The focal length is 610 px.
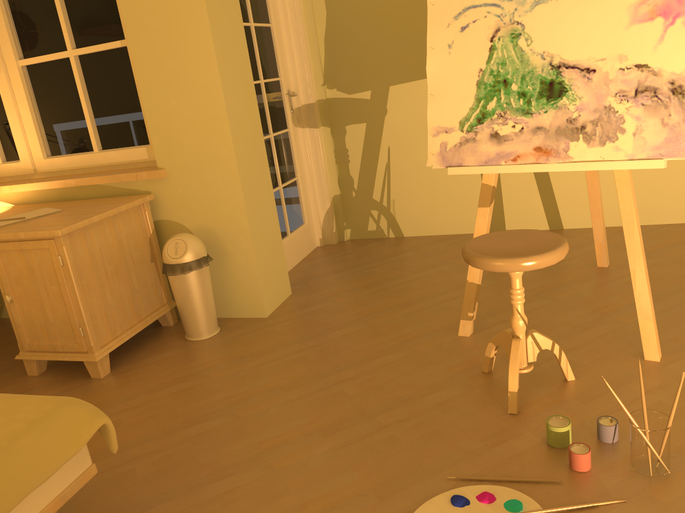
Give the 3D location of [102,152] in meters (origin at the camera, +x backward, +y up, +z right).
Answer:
(-3.38, 0.58, -1.33)

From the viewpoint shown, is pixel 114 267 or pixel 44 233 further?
pixel 114 267

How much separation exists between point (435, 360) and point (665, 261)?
1524 mm

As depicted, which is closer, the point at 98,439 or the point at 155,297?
the point at 98,439

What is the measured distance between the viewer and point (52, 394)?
2.72m

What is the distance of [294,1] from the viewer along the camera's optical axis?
394 cm

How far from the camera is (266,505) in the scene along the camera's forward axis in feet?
5.92

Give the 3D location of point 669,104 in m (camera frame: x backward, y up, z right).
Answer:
(-2.07, 0.52, 1.11)

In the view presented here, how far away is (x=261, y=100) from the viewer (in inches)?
146

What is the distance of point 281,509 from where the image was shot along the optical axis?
1.78 meters

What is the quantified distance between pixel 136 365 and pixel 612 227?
2930mm

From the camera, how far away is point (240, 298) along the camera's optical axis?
325 centimetres

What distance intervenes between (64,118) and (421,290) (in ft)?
7.26

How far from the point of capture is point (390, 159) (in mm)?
4184

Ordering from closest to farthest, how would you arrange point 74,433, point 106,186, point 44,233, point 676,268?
point 74,433
point 44,233
point 676,268
point 106,186

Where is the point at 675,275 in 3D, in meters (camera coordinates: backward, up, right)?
(-3.00, -0.09, 1.63)

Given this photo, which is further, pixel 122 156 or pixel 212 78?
pixel 122 156

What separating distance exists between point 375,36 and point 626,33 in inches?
82.4

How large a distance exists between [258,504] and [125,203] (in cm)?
174

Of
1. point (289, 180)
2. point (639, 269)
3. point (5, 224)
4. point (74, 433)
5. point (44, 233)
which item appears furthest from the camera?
point (289, 180)

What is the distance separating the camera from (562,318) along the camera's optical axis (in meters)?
2.71

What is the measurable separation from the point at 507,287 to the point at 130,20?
2.29 meters

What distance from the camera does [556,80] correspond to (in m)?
2.27
